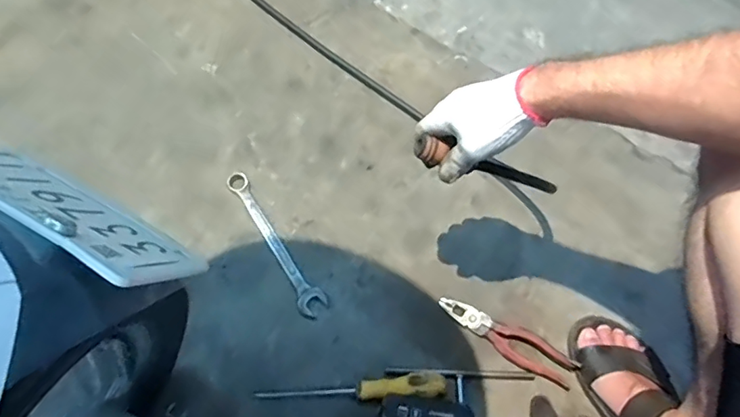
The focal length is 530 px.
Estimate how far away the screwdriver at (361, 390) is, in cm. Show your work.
Opposite edges: (253, 394), (447, 383)
Actual size across the line of sight ≈ 24.5 cm
Size in pixels = √((447 − 253)² + (394 − 383)²) = 194 px
Depth = focal length × actual size ÷ size in pixels = 530 × 24.5 ÷ 194 = 66.9 cm
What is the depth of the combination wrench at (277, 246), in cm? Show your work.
Opposite edges: (233, 172), (316, 316)
Actual size across the line of sight ≈ 24.4 cm
Size in pixels = √((316 − 233)² + (316 − 172)²) = 166 px
Depth = focal length × actual size ÷ size in pixels = 530 × 24.4 ÷ 166 = 77.9 cm
